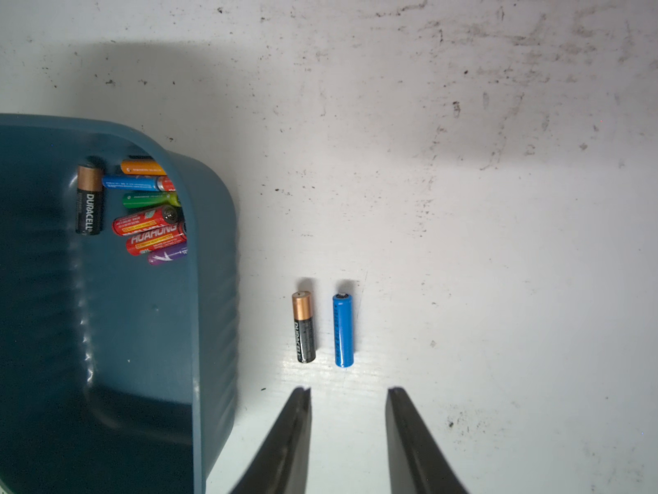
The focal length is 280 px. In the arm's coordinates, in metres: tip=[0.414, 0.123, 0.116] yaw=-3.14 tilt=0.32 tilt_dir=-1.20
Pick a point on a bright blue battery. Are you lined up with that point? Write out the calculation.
Bright blue battery: at (343, 329)
Where the gripper would land: (360, 296)
Gap right in the image ~ -0.011 m
Gap up in the image ~ -0.019 m
Image right, in the arm's axes = (cos(yaw), sin(yaw)) = (cos(-3.14), sin(-3.14)) = (-1.000, -0.002)
Image up, in the arm's axes = (-sin(yaw), cos(yaw)) = (0.002, -1.000)
Move = gap right * image right + gap up * image up = -0.011 * (-1.000, -0.002) + (-0.019) * (0.002, -1.000) = (0.011, 0.019) m
Target = tip + move = (0.414, 0.123) + (0.011, 0.019) = (0.425, 0.142) m
Distance to move = sqrt(0.011**2 + 0.019**2) = 0.022 m
Lined up (within 0.02 m)? 0.022 >= 0.02, so no
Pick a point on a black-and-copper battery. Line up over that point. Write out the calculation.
Black-and-copper battery: at (303, 327)
Where the gripper would land: (360, 296)
Gap right in the image ~ -0.040 m
Gap up in the image ~ -0.020 m
Image right, in the arm's axes = (cos(yaw), sin(yaw)) = (cos(-3.14), sin(-3.14)) = (-1.000, -0.002)
Image up, in the arm's axes = (-sin(yaw), cos(yaw)) = (0.002, -1.000)
Move = gap right * image right + gap up * image up = -0.040 * (-1.000, -0.002) + (-0.020) * (0.002, -1.000) = (0.040, 0.020) m
Target = tip + move = (0.414, 0.123) + (0.040, 0.020) = (0.454, 0.143) m
Distance to move = sqrt(0.040**2 + 0.020**2) = 0.045 m
Lined up already (within 0.02 m)? 0.045 >= 0.02, so no
